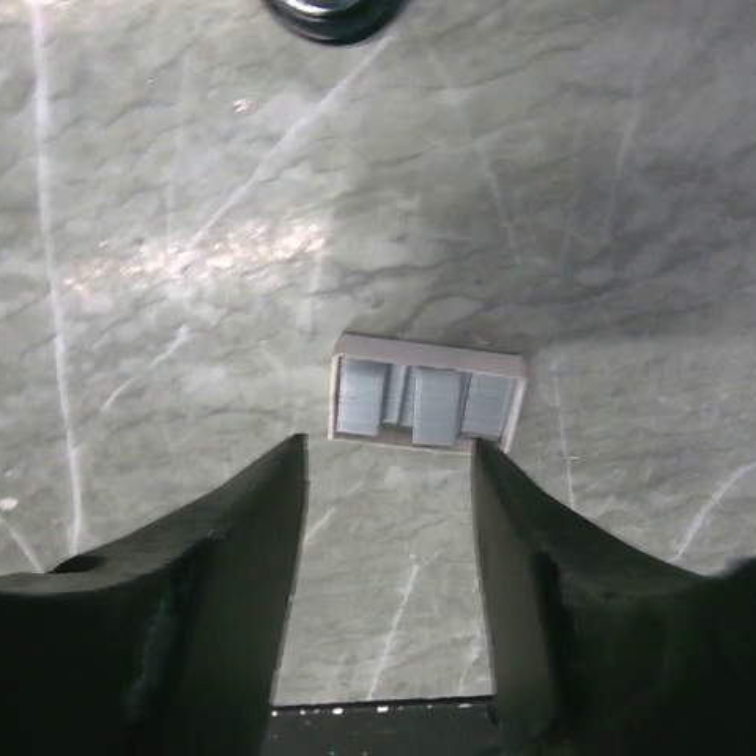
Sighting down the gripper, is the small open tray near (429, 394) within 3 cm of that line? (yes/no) yes
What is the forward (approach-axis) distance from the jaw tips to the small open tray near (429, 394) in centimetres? 2.9
